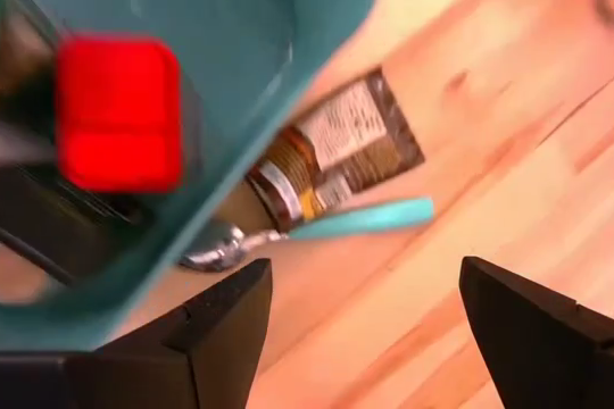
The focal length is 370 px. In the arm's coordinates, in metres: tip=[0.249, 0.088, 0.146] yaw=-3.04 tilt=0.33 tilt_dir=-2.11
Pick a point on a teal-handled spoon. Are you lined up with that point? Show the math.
Teal-handled spoon: pixel (342, 218)
Where the gripper would land: (308, 219)
Error right in the picture ≈ 0.025 m
Error up in the picture ≈ -0.002 m
Picture right, in the arm's axes = (cos(yaw), sin(yaw)) = (cos(-3.04), sin(-3.04)) = (-0.995, -0.101)
Picture up, in the arm's axes = (-sin(yaw), cos(yaw)) = (0.101, -0.995)
Move = error right × picture right + error up × picture up = 0.025 × (-0.995, -0.101) + (-0.002) × (0.101, -0.995) = (-0.025, -0.001) m
Goal = tip + move = (0.249, 0.088) + (-0.025, -0.001) = (0.224, 0.087) m
Distance to move = √((-0.025)² + (-0.001)²) = 0.025 m
Lined up (within 0.02 m)? 0.025 ≥ 0.02, so no
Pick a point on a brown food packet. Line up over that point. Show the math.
Brown food packet: pixel (337, 148)
Where the gripper would land: (308, 219)
Error right in the picture ≈ 0.021 m
Error up in the picture ≈ 0.047 m
Picture right, in the arm's axes = (cos(yaw), sin(yaw)) = (cos(-3.04), sin(-3.04)) = (-0.995, -0.101)
Picture up, in the arm's axes = (-sin(yaw), cos(yaw)) = (0.101, -0.995)
Move = error right × picture right + error up × picture up = 0.021 × (-0.995, -0.101) + 0.047 × (0.101, -0.995) = (-0.016, -0.049) m
Goal = tip + move = (0.249, 0.088) + (-0.016, -0.049) = (0.233, 0.039) m
Distance to move = √((-0.016)² + (-0.049)²) = 0.052 m
Already lined up (within 0.02 m)? 0.052 ≥ 0.02, so no
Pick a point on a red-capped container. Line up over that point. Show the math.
Red-capped container: pixel (119, 111)
Where the gripper would land: (308, 219)
Error right in the picture ≈ -0.090 m
Error up in the picture ≈ 0.056 m
Picture right, in the arm's axes = (cos(yaw), sin(yaw)) = (cos(-3.04), sin(-3.04)) = (-0.995, -0.101)
Picture up, in the arm's axes = (-sin(yaw), cos(yaw)) = (0.101, -0.995)
Move = error right × picture right + error up × picture up = -0.090 × (-0.995, -0.101) + 0.056 × (0.101, -0.995) = (0.095, -0.047) m
Goal = tip + move = (0.249, 0.088) + (0.095, -0.047) = (0.344, 0.041) m
Distance to move = √(0.095² + (-0.047)²) = 0.106 m
Already lined up (within 0.02 m)? 0.106 ≥ 0.02, so no
